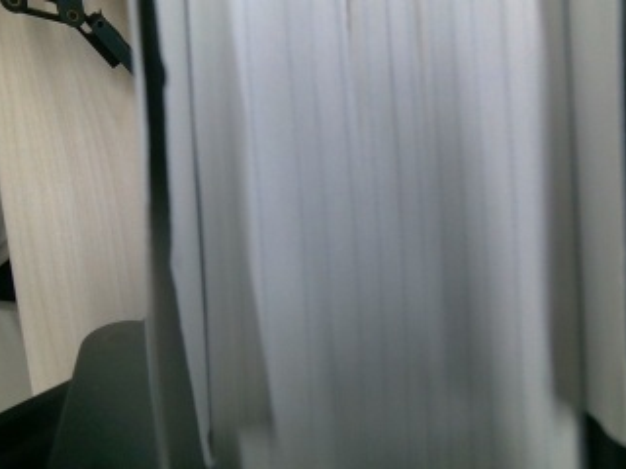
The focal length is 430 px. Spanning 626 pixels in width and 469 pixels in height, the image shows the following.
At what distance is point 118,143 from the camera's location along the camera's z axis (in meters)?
0.238

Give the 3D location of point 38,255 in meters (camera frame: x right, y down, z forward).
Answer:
(-0.154, 0.012, 0.235)

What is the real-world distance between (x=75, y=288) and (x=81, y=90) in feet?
0.365

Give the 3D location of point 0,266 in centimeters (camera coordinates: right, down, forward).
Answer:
(-28.4, 2.9, 38.3)

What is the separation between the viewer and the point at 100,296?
23.7 cm

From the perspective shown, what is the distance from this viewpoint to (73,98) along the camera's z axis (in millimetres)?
237

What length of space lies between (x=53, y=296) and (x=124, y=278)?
40mm

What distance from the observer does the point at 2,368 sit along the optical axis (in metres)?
0.318

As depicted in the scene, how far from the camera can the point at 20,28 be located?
0.236 meters

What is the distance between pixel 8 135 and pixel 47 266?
0.251ft

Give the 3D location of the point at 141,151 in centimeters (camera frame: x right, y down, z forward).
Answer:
(-9.7, -4.7, 23.9)

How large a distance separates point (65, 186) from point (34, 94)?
55mm

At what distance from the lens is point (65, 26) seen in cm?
23.7

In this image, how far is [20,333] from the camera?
1.103 ft

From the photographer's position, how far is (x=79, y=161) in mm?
237

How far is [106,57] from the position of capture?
0.693 feet
